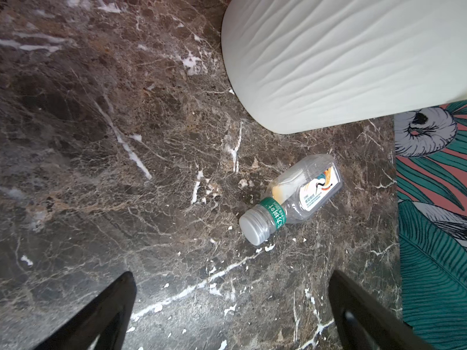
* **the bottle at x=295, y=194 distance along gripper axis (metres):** 0.15
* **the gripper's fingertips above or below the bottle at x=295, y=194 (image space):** below
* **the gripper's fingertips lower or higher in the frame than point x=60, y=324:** higher
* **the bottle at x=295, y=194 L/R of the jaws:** right
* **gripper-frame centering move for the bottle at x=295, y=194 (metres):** right by 0.09, then down by 0.06
